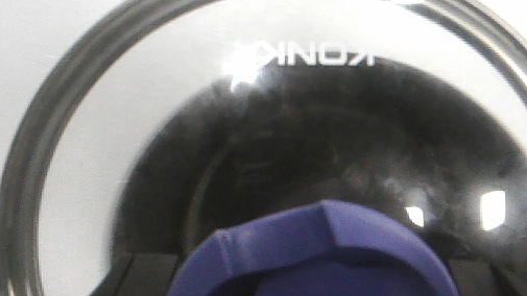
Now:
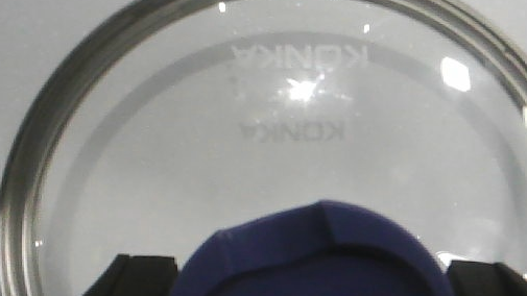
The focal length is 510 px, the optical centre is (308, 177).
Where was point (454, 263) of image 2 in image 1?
on the gripper
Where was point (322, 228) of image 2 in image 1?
moved
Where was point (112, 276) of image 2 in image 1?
on the gripper
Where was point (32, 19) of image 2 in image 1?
out of view
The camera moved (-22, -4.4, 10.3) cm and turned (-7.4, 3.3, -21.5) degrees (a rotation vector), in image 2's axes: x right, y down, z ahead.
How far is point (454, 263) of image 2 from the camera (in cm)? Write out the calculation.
In image 1: it moves with the camera, so can't triangulate
Estimated depth ≈ 10.6 cm
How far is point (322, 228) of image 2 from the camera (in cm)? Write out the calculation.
In image 1: it moved, so can't triangulate
Estimated depth ≈ 8.5 cm
